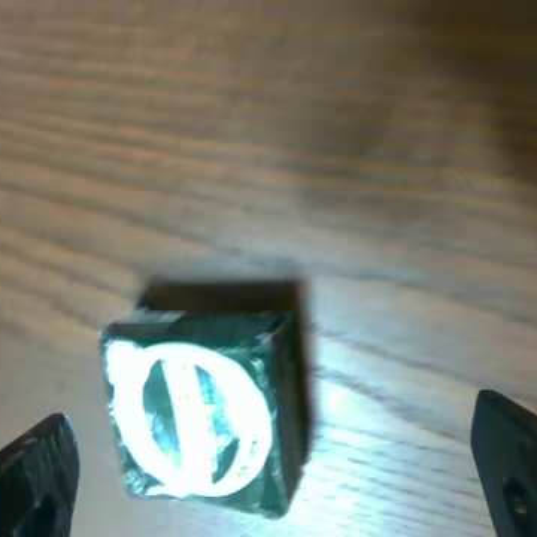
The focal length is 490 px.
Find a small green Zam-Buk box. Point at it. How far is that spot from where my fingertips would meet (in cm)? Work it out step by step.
Where the fingertips would meet: at (258, 443), depth: about 9.5 cm
Small green Zam-Buk box: at (202, 372), depth: about 15.0 cm
Forward = object depth - fingertip depth = 15.0 - 9.5 = 5.5 cm
Right of the fingertips: about -1.8 cm
Down from the fingertips: about -0.2 cm
Distance = sqrt(forward^2 + right^2 + down^2) = sqrt(5.5^2 + (-1.8)^2 + (-0.2)^2) = 5.8 cm
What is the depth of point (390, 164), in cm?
14.6
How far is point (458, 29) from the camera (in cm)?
13.3
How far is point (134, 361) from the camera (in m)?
0.157
